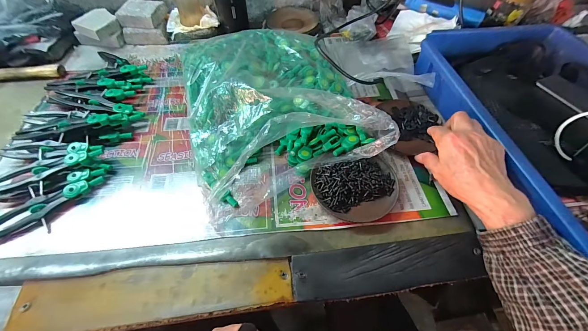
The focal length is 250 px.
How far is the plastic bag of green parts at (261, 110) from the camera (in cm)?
39.1
